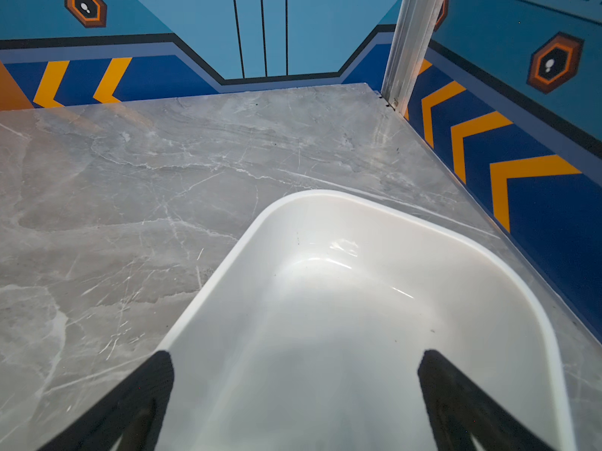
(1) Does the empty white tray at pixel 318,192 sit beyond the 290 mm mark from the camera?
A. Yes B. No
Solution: B. No
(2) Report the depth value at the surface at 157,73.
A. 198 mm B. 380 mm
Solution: B. 380 mm
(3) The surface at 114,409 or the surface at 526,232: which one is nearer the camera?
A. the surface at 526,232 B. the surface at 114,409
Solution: B. the surface at 114,409
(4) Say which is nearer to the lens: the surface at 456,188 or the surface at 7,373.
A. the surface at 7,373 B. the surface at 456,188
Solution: A. the surface at 7,373
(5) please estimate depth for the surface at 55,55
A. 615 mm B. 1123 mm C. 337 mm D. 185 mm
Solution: C. 337 mm
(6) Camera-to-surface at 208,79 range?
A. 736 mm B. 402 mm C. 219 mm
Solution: B. 402 mm
